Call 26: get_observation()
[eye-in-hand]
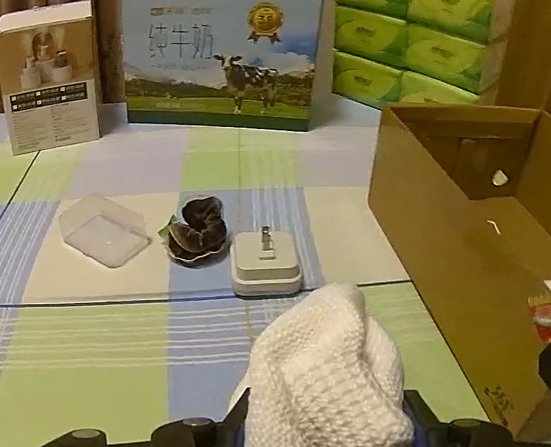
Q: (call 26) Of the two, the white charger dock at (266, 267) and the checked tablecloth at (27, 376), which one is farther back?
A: white charger dock
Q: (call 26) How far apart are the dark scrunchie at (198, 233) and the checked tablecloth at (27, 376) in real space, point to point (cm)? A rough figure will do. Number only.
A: 21
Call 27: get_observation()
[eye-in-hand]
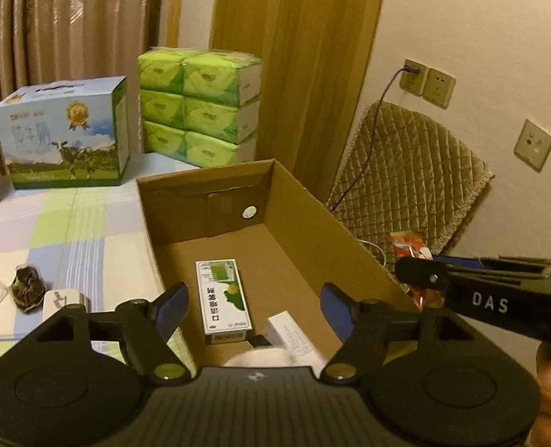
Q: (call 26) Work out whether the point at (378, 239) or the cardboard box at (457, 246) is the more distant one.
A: point at (378, 239)
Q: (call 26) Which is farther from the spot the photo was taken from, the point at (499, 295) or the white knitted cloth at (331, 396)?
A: point at (499, 295)
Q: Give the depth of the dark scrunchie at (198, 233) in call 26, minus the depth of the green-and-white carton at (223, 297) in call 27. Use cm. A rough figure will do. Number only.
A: 13
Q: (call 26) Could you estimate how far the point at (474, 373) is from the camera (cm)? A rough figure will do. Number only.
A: 37
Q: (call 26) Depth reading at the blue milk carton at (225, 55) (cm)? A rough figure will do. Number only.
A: 68
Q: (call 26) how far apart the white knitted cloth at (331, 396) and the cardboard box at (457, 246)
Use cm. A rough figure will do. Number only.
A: 31
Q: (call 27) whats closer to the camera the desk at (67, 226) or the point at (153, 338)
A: point at (153, 338)
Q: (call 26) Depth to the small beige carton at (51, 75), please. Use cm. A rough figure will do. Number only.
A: 62
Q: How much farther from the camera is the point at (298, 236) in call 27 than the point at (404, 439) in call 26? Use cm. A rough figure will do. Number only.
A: 33
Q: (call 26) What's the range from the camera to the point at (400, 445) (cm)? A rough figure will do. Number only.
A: 11
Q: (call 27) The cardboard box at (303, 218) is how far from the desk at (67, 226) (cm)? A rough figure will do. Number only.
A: 41
